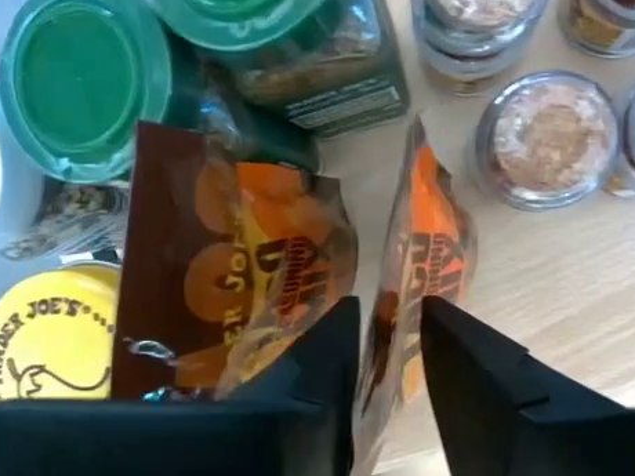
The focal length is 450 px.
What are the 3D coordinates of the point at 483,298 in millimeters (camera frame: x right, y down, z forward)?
(67, 24, 176)

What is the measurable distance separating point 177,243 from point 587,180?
0.352 ft

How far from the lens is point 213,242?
0.308 feet

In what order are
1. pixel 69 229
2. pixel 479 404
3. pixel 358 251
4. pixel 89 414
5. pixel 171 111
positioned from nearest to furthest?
pixel 89 414
pixel 479 404
pixel 171 111
pixel 69 229
pixel 358 251

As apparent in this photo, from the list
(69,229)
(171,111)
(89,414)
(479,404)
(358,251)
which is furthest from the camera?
(358,251)

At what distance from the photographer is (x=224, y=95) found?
109 mm

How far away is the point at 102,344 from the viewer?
0.099 m

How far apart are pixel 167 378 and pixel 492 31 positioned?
11.7 centimetres

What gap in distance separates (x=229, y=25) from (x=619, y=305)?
16.5 cm

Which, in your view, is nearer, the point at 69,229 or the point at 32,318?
the point at 32,318

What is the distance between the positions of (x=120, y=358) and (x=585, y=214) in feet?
0.534

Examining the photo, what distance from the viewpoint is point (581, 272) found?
0.165 meters

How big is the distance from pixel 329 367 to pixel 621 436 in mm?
41

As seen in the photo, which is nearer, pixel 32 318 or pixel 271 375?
pixel 271 375

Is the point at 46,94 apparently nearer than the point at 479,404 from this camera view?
No

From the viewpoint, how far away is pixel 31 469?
0.124 ft

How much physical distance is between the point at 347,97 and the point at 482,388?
92 millimetres

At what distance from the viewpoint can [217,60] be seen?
3.85 inches

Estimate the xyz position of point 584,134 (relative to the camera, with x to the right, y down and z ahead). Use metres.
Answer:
(0.072, -0.028, 0.115)

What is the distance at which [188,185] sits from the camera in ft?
0.291

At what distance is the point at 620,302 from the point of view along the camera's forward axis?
6.37 inches

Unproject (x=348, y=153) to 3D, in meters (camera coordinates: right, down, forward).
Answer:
(0.013, -0.035, 0.188)

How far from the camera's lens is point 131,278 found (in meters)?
0.079
